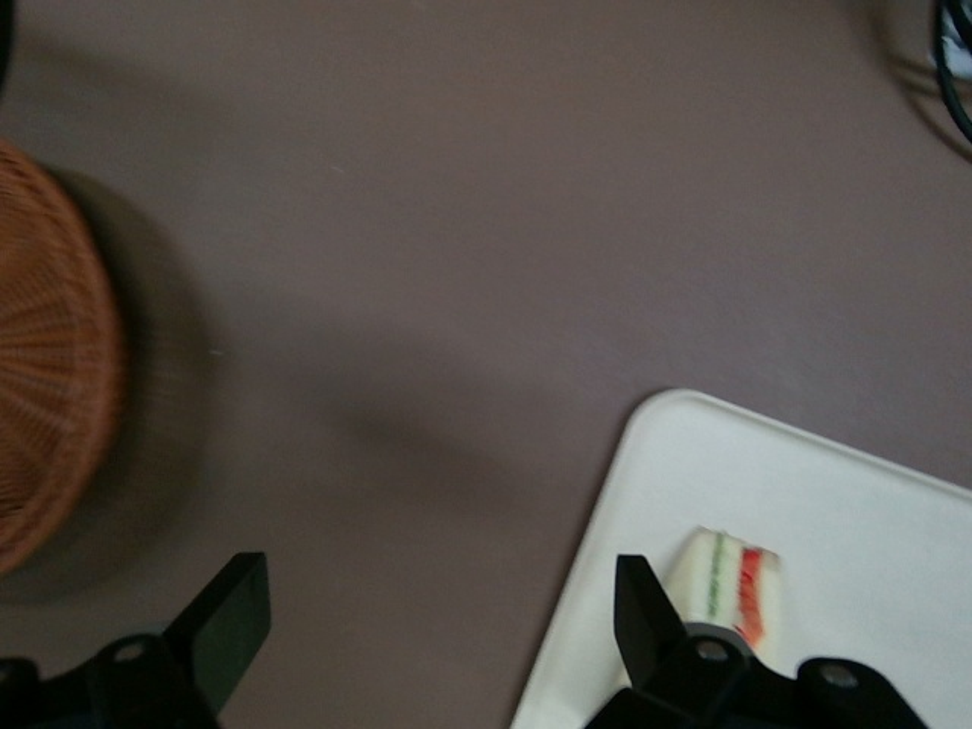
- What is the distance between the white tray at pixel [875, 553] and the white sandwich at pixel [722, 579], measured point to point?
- 9.1 cm.
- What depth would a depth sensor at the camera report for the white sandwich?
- 34.4 cm.
